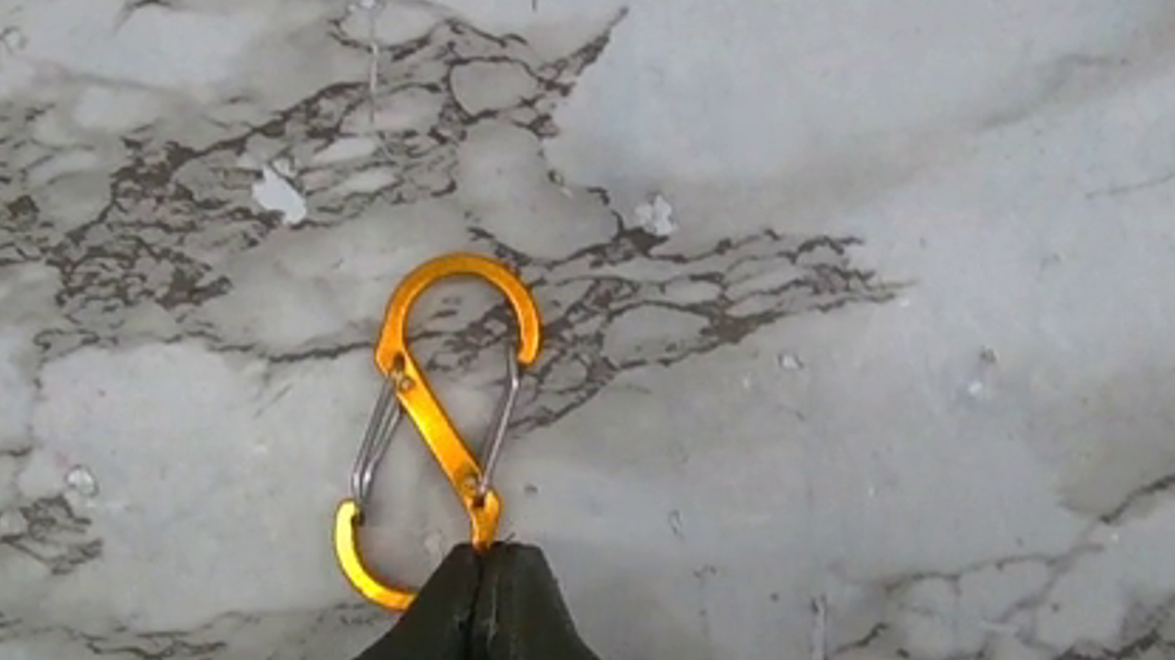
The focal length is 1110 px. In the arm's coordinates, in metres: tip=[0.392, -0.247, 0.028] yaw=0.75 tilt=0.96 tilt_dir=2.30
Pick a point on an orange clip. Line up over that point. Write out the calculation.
Orange clip: pixel (409, 395)
Spot straight below the gripper: (489, 566)
Offset right in the image: about -0.011 m
Offset up in the image: about 0.025 m
Image right, in the arm's axes = (cos(yaw), sin(yaw)) = (cos(0.75), sin(0.75)) = (0.732, 0.682)
Image up, in the arm's axes = (-sin(yaw), cos(yaw)) = (-0.682, 0.732)
Move = offset right * image right + offset up * image up = -0.011 * (0.732, 0.682) + 0.025 * (-0.682, 0.732) = (-0.025, 0.011) m
New position = tip + move = (0.392, -0.247) + (-0.025, 0.011) = (0.367, -0.236) m
Length of the move = sqrt((-0.025)^2 + 0.011^2) = 0.027 m
Lined up to begin with (within 0.02 m)? 0.027 >= 0.02, so no
